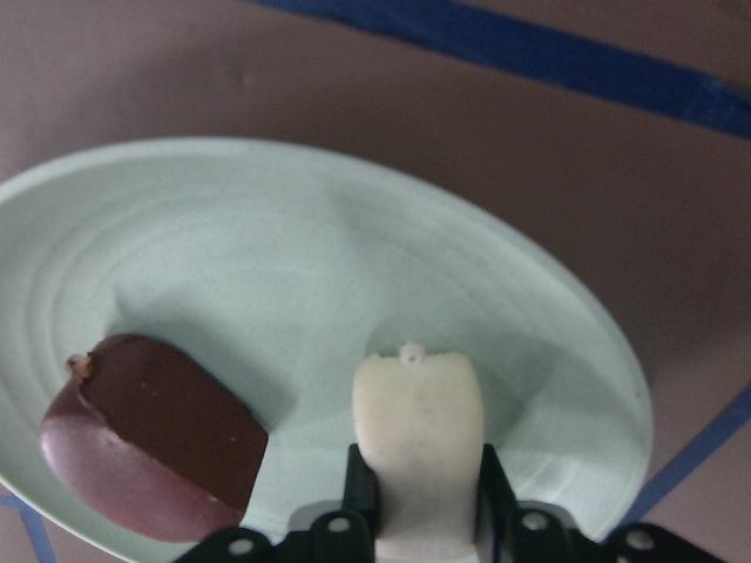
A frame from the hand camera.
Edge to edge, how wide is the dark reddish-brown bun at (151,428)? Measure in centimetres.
5.9 centimetres.

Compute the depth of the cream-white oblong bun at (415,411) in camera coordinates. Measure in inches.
5.5 inches.

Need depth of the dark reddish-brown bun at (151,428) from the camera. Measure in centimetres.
14.2 centimetres.

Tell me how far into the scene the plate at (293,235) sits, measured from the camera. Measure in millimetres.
133 millimetres.

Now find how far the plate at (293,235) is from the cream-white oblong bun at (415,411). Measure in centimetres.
5.5 centimetres.

